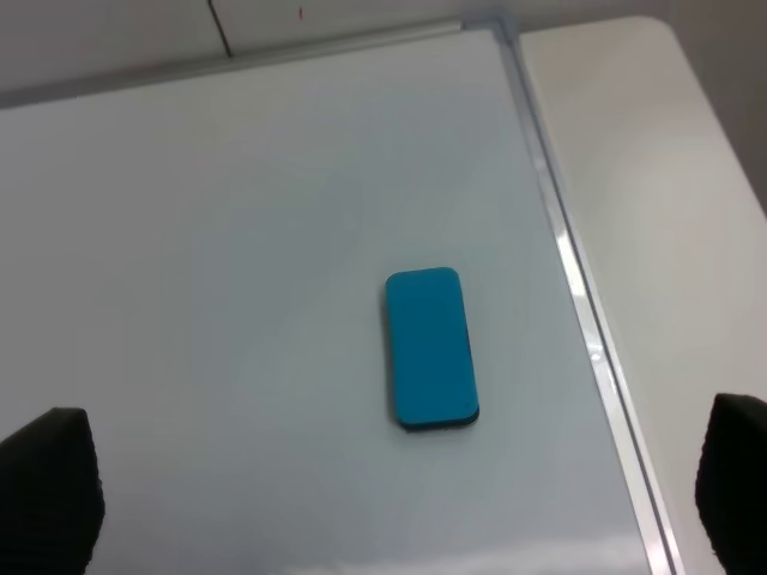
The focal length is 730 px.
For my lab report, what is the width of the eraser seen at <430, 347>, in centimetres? Approximately 5.2 centimetres.
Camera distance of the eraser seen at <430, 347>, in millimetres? Depth: 471 millimetres.
